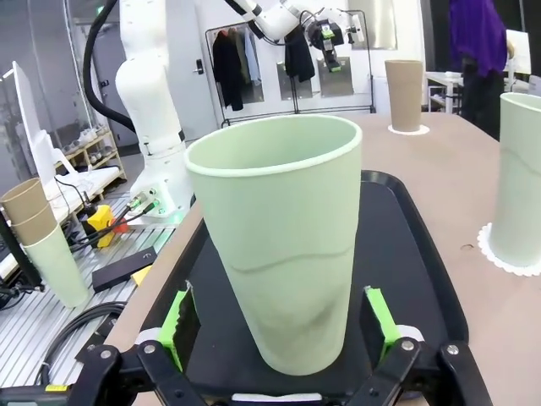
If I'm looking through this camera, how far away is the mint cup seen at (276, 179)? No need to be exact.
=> 11 centimeters
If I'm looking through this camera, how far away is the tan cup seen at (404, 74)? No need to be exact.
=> 55 centimeters
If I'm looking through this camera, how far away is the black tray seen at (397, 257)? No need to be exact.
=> 28 centimeters
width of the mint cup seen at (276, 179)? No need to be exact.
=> 7 centimeters
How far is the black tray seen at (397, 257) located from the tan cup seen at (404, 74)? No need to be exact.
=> 45 centimeters
